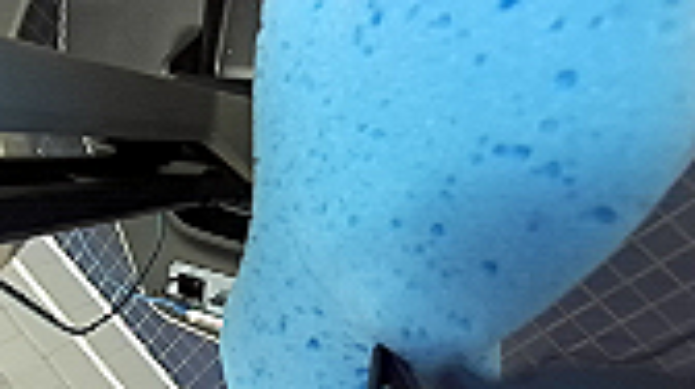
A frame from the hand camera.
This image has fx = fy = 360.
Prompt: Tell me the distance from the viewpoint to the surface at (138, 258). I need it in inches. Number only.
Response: 18.3

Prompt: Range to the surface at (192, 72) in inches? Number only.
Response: 16.3

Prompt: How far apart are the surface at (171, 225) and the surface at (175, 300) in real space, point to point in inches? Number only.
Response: 3.6

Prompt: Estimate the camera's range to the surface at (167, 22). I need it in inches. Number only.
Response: 16.0

